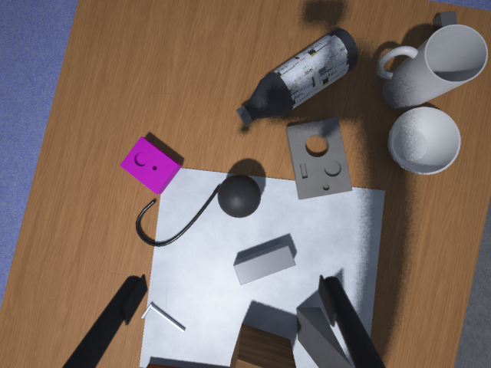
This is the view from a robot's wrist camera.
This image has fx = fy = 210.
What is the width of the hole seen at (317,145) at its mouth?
4 centimetres

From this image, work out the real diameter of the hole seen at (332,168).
3 centimetres

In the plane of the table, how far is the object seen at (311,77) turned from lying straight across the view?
33°

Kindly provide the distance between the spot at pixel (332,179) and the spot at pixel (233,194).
16 centimetres

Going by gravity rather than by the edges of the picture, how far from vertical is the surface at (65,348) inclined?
90°

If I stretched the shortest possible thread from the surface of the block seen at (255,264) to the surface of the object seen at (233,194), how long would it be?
6 centimetres

